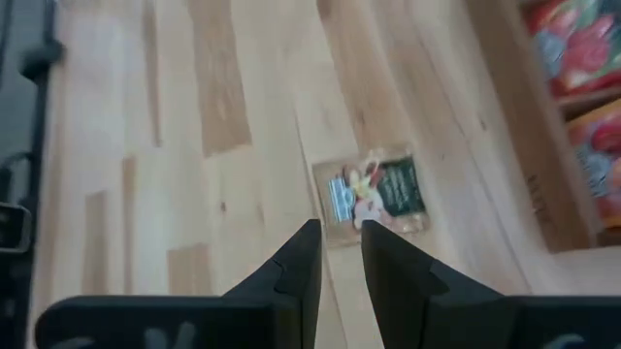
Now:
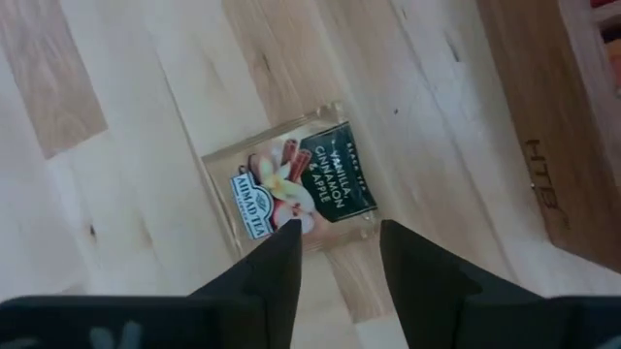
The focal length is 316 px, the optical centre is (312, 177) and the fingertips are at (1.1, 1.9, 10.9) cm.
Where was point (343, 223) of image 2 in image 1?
[401, 218]
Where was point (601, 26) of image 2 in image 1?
[564, 110]
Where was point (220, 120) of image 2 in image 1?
[326, 146]
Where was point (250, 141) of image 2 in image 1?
[345, 159]
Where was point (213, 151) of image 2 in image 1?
[319, 163]
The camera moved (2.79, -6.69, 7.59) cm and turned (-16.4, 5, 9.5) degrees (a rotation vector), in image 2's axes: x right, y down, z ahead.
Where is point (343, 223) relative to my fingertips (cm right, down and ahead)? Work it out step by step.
In image 1: (401, 218)
Lens distortion: small
With the camera's turn undone = (401, 218) rotated by (16.4, -5, -9.5) degrees = (371, 114)
Disparity in y = 114 − 223 = -109 px
Pixels from centre = 114 − 177 = -63 px
Depth = (focal length × move down − pixels from centre × move ahead) / disparity = (316 × (-6.69) − (-63) × 7.59) / (-109) = (-2114.04 − (-478.17)) / (-109) = -1635.87 / (-109) = 15.0 cm
Right of the camera = (x − centre x) × depth / focal length = (343 − 312) × 15.0 / 316 = 1.5 cm
Down from the camera = (y − centre y) × depth / focal length = (223 − 177) × 15.0 / 316 = 2.2 cm
Offset = (right, down, depth) − fingertips = (1.5, 2.2, 15.0) − (1.1, 1.9, 10.9) = (0.4, 0.3, 4.1) cm
Is that point where the fingertips would close? no
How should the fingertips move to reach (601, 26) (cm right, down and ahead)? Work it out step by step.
In image 1: (564, 110)
Lens distortion: small
With the camera's turn undone = (564, 110) rotated by (16.4, -5, -9.5) degrees = (527, -28)
Disparity in x = 527 − 601 = -74 px
Pixels from centre = 527 − 312 = 215 px
Depth = (focal length × move right − pixels from centre × move ahead) / disparity = (316 × 2.79 − 215 × 7.59) / (-74) = (881.64 − 1631.85) / (-74) = -750.21 / (-74) = 10.1 cm
Right of the camera = (x − centre x) × depth / focal length = (601 − 312) × 10.1 / 316 = 9.2 cm
Down from the camera = (y − centre y) × depth / focal length = (26 − 177) × 10.1 / 316 = -4.8 cm
Offset = (right, down, depth) − fingertips = (9.2, -4.8, 10.1) − (1.1, 1.9, 10.9) = (8.1, -6.7, -0.8) cm
Is that point where the fingertips would close? no
